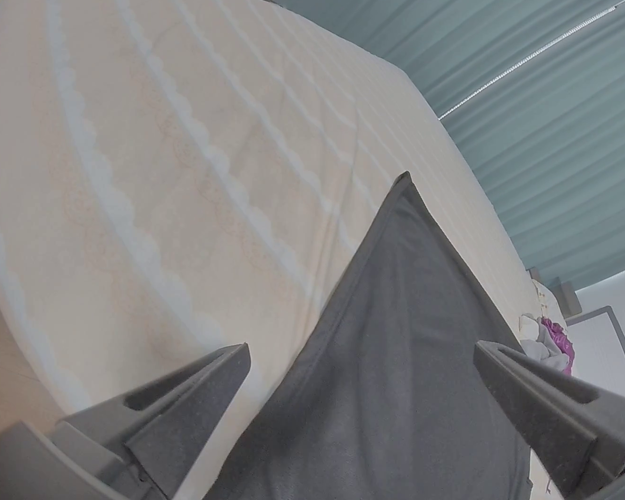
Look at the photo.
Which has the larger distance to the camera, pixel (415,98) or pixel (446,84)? pixel (446,84)
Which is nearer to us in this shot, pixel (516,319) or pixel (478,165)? pixel (516,319)
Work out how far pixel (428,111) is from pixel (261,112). around 1.114 m
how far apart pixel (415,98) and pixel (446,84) around 0.562 m
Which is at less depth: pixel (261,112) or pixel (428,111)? pixel (261,112)
